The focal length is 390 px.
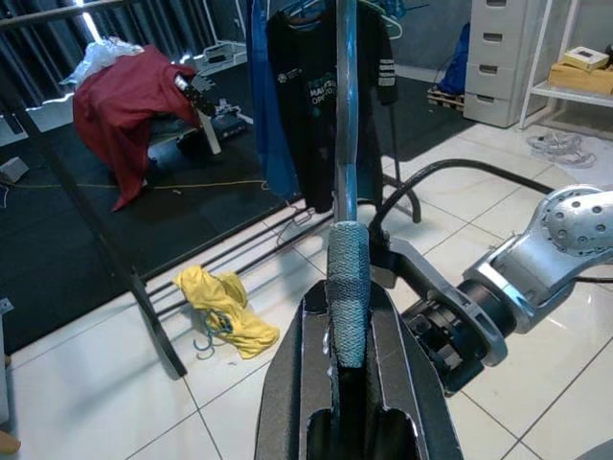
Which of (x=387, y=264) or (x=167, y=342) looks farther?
(x=167, y=342)

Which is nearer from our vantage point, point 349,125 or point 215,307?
point 349,125

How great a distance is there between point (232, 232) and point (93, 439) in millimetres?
702

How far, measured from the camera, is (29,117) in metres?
0.693

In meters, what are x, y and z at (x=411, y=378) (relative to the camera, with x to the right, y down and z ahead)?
(0.018, 0.027, 0.071)

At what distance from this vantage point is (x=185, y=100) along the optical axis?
1.567 metres

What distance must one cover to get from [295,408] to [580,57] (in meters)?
1.791

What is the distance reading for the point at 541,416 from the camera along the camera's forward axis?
79.0 cm

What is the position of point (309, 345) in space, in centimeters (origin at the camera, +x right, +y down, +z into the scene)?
(0.0, 2.3, 7.7)

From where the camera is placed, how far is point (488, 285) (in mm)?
266

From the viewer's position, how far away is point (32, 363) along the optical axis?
1048 mm

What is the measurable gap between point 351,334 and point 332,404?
0.055 feet

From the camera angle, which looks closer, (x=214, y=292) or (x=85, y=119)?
(x=214, y=292)

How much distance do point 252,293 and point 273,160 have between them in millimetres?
391

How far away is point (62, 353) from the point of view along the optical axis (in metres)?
1.062

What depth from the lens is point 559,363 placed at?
86.4cm

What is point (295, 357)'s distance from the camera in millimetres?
76

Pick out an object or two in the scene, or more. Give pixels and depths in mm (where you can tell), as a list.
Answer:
- black clothes rack [102, 238]: 863 mm
- red garment [124, 104]
